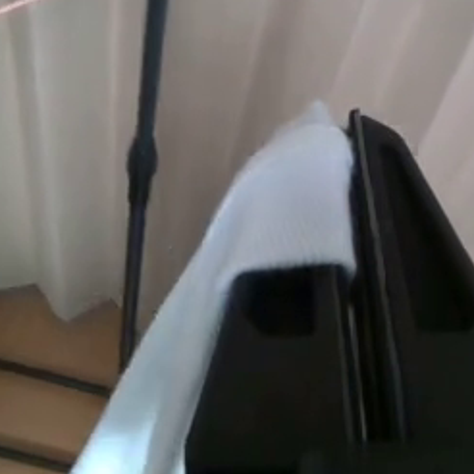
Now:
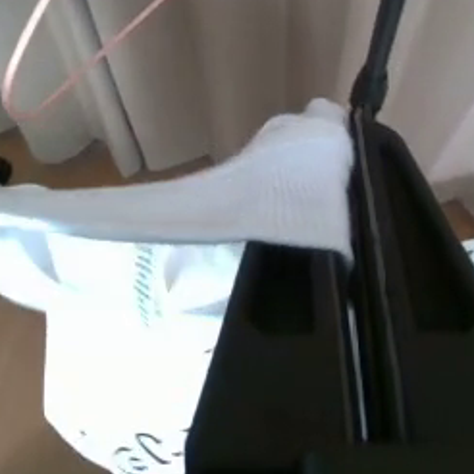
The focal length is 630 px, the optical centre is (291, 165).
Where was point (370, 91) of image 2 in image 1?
[138, 152]
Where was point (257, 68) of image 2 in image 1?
[86, 176]
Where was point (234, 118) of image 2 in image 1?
[60, 225]
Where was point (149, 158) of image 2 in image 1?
out of view
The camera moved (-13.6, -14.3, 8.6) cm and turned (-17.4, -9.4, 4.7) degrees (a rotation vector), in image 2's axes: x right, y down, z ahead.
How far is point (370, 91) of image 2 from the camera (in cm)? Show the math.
Same point in image 1: (138, 152)
Lens distortion: small
With the camera's turn undone = (138, 152) rotated by (17.4, 9.4, -4.7) degrees = (231, -35)
Disparity in x = 231 - 370 = -139 px
Pixels from centre = 231 - 291 = -60 px
Depth = (focal length × move right - pixels from centre × move ahead) / disparity = (630 × (-13.6) - (-60) × 8.6) / (-139) = (-8568 - (-516)) / (-139) = -8052 / (-139) = 57.9 cm
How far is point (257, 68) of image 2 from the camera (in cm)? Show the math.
Same point in image 1: (86, 176)
Lens distortion: small
With the camera's turn undone = (86, 176) rotated by (17.4, 9.4, -4.7) degrees = (184, -4)
Disparity in x = 184 - 257 = -73 px
Pixels from centre = 184 - 291 = -107 px
Depth = (focal length × move right - pixels from centre × move ahead) / disparity = (630 × (-13.6) - (-107) × 8.6) / (-73) = (-8568 - (-920.2)) / (-73) = -7647.8 / (-73) = 104.8 cm
